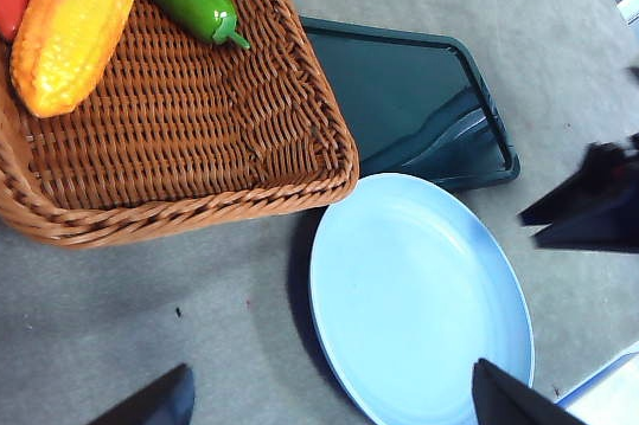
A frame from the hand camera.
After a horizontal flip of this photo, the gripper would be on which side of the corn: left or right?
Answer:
left
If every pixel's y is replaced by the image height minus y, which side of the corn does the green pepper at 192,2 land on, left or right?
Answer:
right
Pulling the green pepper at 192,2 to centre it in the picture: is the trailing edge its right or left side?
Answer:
left
